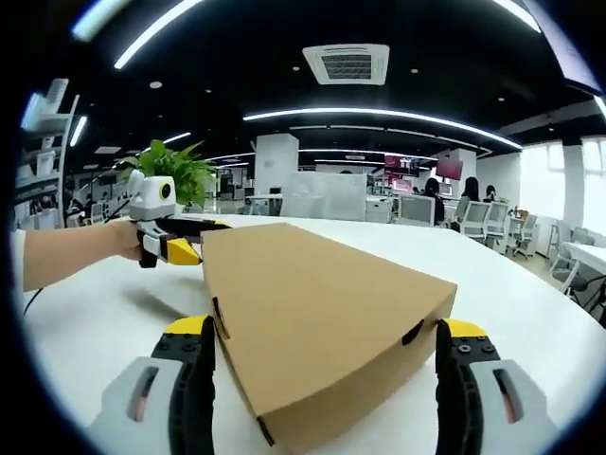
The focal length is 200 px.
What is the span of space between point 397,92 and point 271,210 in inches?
129.45

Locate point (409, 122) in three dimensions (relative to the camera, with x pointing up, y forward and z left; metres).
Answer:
(2.427, 3.670, -2.052)

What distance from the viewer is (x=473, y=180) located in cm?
194.4

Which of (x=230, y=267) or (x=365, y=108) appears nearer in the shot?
(x=230, y=267)

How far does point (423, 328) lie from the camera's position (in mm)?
94

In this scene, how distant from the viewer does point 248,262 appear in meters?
0.169

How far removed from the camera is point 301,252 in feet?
0.654

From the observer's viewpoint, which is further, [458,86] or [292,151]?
[292,151]

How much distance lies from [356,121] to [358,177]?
12.578 feet

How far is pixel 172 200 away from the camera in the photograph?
0.835 ft

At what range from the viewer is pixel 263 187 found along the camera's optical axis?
485.0cm

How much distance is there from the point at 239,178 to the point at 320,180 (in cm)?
462.2

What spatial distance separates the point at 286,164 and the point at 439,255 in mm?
4836

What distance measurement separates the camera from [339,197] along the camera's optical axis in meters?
1.044

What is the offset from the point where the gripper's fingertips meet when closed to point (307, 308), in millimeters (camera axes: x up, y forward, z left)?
(12, -22, 17)

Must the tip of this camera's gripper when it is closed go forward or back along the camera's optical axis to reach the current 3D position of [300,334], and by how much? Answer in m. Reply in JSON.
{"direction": "back", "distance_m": 0.044}

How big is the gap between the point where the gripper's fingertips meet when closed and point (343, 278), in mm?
27

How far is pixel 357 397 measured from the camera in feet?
0.222

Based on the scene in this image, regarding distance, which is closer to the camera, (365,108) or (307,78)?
(307,78)

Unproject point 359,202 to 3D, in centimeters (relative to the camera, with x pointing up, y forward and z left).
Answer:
(14.8, 102.3, -21.5)

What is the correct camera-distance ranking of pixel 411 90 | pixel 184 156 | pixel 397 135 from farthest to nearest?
1. pixel 397 135
2. pixel 411 90
3. pixel 184 156

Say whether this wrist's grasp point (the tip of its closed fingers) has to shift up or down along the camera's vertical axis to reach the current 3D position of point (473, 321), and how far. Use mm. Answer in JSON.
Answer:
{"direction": "down", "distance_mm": 73}

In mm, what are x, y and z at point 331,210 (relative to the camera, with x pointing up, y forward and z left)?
(104, 1044, -72)

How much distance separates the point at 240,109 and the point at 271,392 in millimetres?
4181

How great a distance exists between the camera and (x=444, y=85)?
6.115ft

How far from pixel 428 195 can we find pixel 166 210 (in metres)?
2.708

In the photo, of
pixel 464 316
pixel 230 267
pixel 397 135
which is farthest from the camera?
pixel 397 135
